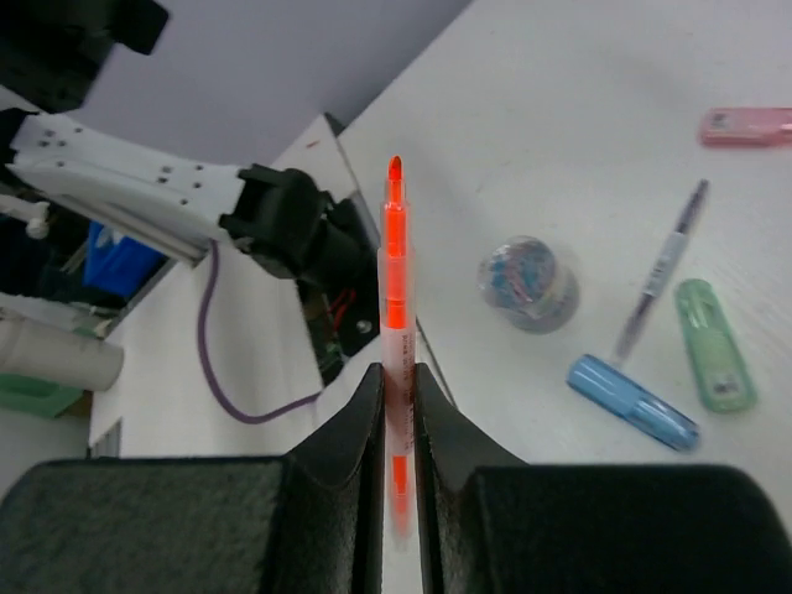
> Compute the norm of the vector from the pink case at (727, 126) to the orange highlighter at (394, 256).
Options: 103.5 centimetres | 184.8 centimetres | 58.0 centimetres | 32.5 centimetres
32.5 centimetres
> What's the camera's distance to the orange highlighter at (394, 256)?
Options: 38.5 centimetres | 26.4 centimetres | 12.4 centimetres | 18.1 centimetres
12.4 centimetres
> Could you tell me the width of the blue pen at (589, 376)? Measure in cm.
2.3 centimetres
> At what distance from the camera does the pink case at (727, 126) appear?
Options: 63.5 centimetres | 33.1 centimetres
33.1 centimetres
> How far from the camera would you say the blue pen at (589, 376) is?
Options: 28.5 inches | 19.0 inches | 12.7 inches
12.7 inches
